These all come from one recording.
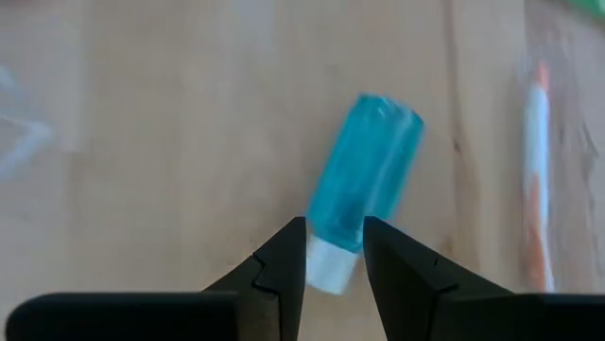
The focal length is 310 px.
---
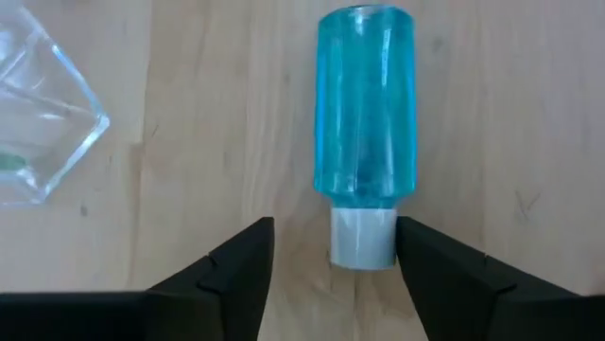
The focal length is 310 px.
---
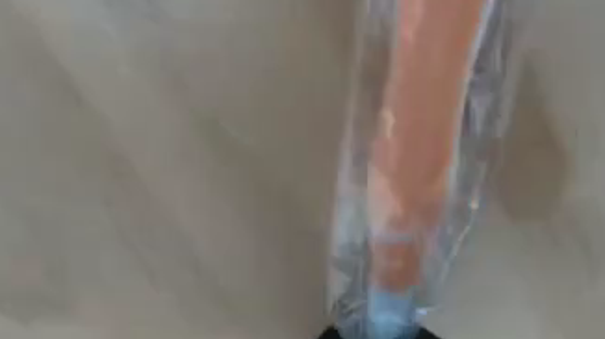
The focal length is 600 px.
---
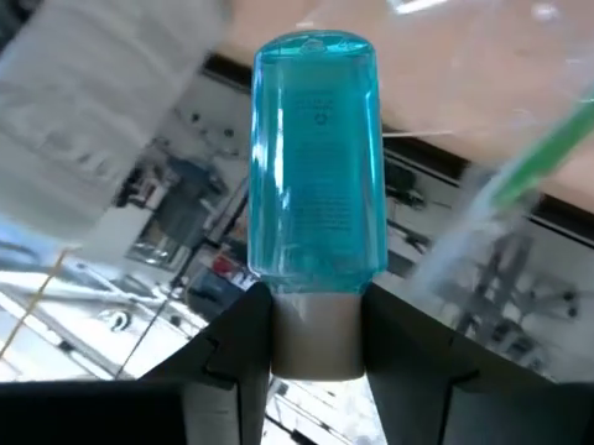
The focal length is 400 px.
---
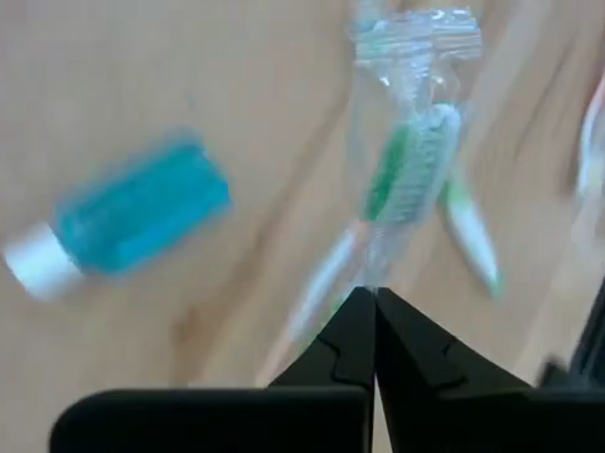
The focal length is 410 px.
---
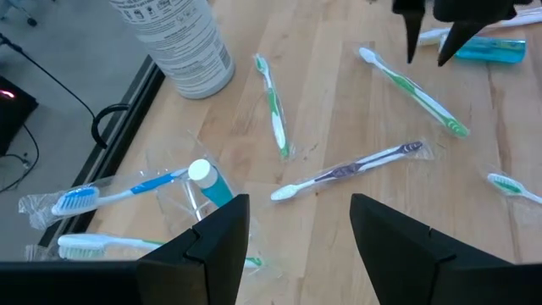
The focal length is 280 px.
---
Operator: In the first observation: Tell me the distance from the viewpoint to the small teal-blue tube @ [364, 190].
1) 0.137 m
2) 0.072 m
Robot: 1) 0.137 m
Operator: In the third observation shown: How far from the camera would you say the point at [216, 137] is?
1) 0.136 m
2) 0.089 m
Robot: 2) 0.089 m
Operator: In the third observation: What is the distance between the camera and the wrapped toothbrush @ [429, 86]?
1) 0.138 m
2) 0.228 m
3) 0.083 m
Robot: 3) 0.083 m
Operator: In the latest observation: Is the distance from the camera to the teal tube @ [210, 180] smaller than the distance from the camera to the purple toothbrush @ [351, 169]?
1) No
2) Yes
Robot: 2) Yes
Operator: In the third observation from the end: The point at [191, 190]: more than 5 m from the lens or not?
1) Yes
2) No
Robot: 2) No
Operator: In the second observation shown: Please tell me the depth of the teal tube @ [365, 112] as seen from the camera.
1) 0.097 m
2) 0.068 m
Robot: 1) 0.097 m
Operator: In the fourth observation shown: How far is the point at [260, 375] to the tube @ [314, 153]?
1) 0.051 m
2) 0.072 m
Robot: 1) 0.051 m
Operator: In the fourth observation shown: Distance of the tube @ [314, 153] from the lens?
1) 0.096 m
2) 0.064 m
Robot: 1) 0.096 m
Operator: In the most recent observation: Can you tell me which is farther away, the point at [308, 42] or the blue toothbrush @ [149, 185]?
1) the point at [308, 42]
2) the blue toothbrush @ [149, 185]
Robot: 1) the point at [308, 42]
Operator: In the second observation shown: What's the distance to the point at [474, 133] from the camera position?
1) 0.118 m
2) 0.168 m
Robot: 1) 0.118 m
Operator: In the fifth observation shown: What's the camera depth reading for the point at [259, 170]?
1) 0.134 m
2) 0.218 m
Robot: 2) 0.218 m
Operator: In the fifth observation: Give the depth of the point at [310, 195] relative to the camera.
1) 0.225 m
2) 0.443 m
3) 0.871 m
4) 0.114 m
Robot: 1) 0.225 m
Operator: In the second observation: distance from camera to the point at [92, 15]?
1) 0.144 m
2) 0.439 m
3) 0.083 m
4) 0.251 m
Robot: 1) 0.144 m
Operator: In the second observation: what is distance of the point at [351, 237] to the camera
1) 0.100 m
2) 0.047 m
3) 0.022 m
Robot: 1) 0.100 m
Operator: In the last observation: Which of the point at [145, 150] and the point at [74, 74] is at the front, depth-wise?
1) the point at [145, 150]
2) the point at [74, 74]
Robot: 1) the point at [145, 150]
